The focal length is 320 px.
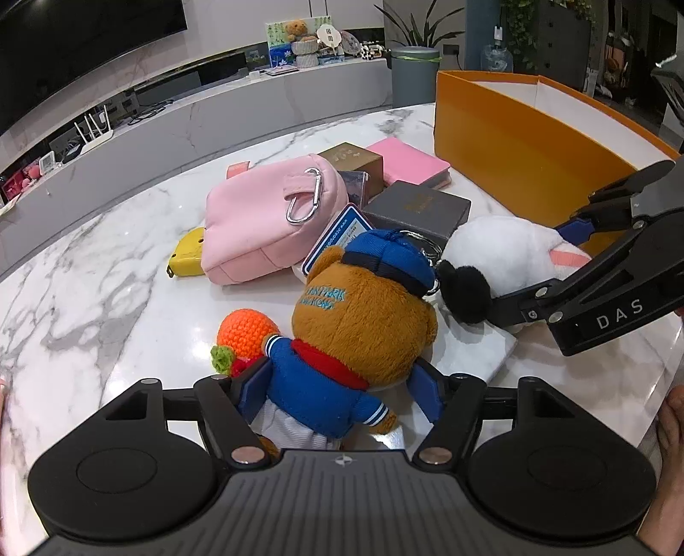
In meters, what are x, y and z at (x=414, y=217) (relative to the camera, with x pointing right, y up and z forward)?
(0.053, 0.050, 0.229)

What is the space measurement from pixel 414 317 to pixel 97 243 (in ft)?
1.407

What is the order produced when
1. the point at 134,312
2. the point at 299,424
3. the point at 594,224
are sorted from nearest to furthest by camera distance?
1. the point at 299,424
2. the point at 594,224
3. the point at 134,312

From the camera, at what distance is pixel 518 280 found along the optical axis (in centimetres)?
15.5

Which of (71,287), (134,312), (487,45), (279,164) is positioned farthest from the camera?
(487,45)

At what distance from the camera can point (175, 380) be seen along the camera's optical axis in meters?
0.208

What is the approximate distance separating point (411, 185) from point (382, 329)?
0.183 m

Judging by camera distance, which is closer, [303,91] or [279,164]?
[279,164]

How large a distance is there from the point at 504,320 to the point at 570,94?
392mm

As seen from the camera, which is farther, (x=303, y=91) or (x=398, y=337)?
(x=303, y=91)

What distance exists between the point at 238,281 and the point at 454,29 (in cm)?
252.5

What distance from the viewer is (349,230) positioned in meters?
0.193

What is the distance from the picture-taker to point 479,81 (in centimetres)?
32.7

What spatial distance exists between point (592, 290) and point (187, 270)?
29.8 centimetres

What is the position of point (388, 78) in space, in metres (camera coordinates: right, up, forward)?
(0.270, 1.212, 1.566)

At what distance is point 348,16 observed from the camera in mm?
1394

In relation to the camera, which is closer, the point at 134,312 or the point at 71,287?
the point at 134,312

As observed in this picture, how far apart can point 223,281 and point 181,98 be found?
1691 mm

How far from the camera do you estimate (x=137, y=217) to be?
36.6 cm

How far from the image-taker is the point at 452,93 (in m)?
0.284

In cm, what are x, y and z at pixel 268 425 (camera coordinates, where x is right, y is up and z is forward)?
(-3.2, -6.0, 12.5)

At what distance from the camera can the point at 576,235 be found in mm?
167

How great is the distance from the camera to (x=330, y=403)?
0.123 meters
